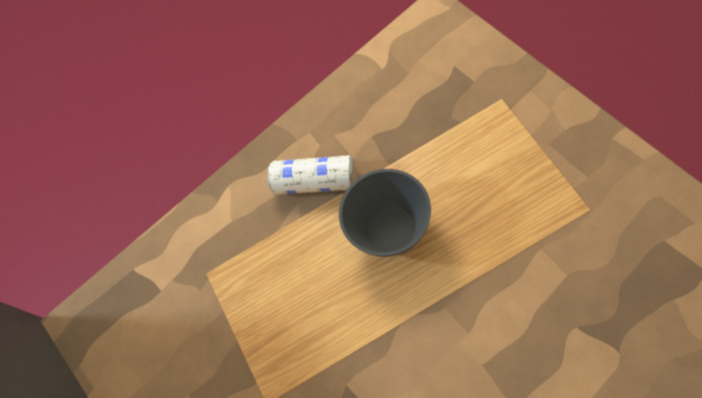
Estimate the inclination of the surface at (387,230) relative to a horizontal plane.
0°
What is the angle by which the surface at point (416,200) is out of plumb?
23°
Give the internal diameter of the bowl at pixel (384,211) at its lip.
12 centimetres
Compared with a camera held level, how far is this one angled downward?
64°
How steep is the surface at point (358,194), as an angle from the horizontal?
72°
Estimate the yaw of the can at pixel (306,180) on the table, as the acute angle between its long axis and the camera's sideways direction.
1°
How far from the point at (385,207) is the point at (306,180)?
13 centimetres
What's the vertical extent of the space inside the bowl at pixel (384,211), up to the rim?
7 centimetres
